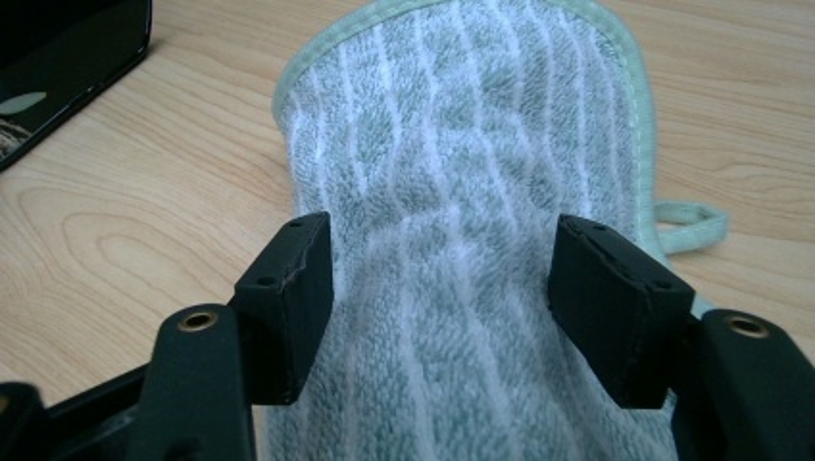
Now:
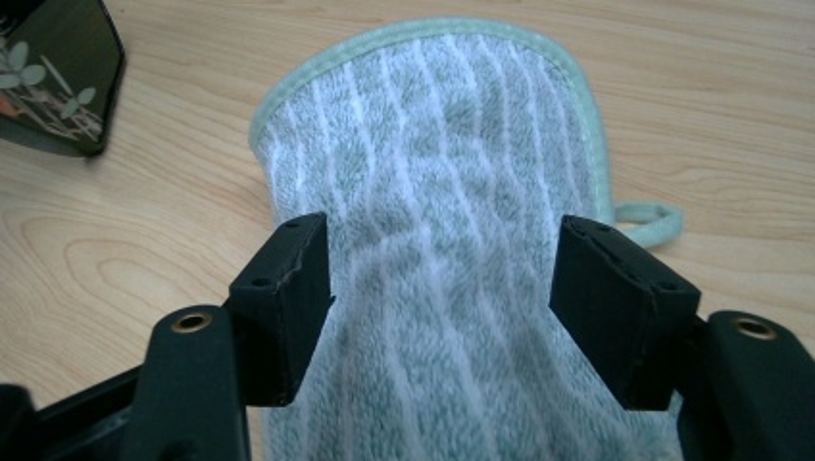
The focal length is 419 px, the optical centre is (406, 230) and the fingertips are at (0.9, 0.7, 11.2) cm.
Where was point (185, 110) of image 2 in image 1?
[197, 82]
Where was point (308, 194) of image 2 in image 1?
[327, 167]
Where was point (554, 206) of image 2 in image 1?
[593, 197]
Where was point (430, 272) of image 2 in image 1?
[457, 256]
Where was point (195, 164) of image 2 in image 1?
[204, 138]
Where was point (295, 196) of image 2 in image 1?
[313, 168]
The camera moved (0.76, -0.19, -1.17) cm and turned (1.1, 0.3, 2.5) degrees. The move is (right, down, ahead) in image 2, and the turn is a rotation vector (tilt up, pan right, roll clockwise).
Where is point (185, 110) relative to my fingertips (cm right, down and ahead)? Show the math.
Same point in image 1: (197, 82)
Lens distortion: small
With the camera's turn undone = (197, 82) rotated by (-1.1, -0.3, -2.5) degrees = (190, 100)
Parallax in y = 100 − 110 = -10 px
Pixels from centre = 100 − 230 = -130 px
Depth = (focal length × move down − pixels from centre × move ahead) / parallax = (419 × (-0.19) − (-130) × (-1.17)) / (-10) = (-79.61 − 152.1) / (-10) = -231.71 / (-10) = 23.2 cm
Right of the camera ≈ -12.4 cm
Down from the camera ≈ -6.7 cm
Offset = (right, down, depth) − fingertips = (-12.4, -6.7, 23.2) − (0.9, 0.7, 11.2) = (-13.3, -7.4, 12.0) cm
Between the fingers? no
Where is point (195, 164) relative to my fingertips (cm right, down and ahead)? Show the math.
Same point in image 1: (204, 138)
Lens distortion: small
With the camera's turn undone = (204, 138) rotated by (-1.1, -0.3, -2.5) degrees = (198, 155)
Parallax in y = 155 − 164 = -9 px, too small to triangulate
Depth ≈ 20.4 cm
Right of the camera = (x − centre x) × depth / focal length = (195 − 406) × 20.4 / 419 = -10.3 cm
Down from the camera = (y − centre y) × depth / focal length = (164 − 230) × 20.4 / 419 = -3.2 cm
Offset = (right, down, depth) − fingertips = (-10.3, -3.2, 20.4) − (0.9, 0.7, 11.2) = (-11.2, -3.9, 9.2) cm
Between the fingers? no
